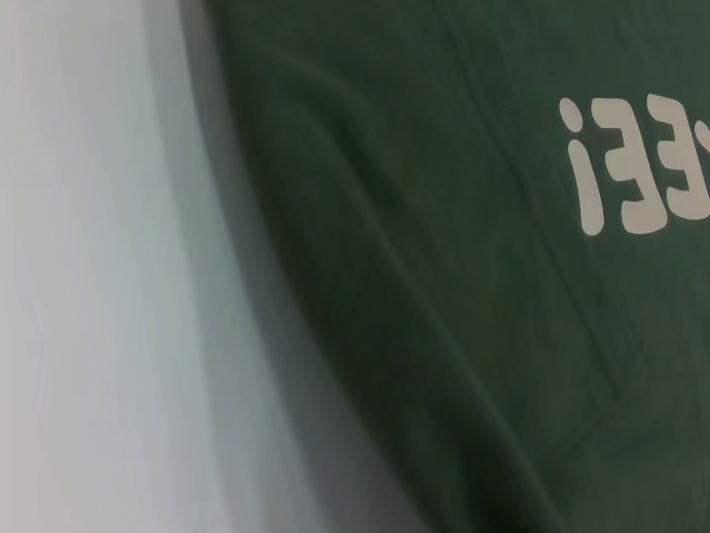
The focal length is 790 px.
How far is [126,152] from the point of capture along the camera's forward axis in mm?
173

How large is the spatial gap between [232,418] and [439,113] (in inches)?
4.30

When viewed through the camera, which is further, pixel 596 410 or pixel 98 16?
pixel 596 410

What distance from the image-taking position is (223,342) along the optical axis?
179mm

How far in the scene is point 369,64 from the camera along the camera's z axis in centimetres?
21.6

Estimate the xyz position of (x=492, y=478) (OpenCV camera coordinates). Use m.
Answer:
(0.035, 0.054, 0.204)

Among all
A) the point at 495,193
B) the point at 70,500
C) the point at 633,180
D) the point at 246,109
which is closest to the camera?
the point at 70,500

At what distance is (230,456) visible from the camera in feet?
0.570

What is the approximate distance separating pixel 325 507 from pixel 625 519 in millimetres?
110

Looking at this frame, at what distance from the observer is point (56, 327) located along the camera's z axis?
0.155m

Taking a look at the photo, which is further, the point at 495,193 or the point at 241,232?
the point at 495,193

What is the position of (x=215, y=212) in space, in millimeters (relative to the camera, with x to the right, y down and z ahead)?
(-33, -13, 184)

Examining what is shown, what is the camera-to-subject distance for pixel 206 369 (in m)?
0.174

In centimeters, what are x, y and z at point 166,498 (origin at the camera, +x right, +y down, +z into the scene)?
(-3.9, 4.7, 16.2)

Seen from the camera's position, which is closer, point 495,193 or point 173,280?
point 173,280

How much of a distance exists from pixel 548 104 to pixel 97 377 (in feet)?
0.596

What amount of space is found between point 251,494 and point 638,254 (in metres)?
0.176

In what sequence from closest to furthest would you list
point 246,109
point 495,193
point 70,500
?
point 70,500
point 246,109
point 495,193

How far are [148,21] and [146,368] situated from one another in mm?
81

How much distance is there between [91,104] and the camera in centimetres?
17.0

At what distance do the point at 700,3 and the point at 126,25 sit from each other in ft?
0.959

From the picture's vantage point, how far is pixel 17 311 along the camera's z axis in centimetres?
15.2

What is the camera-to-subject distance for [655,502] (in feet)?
0.843
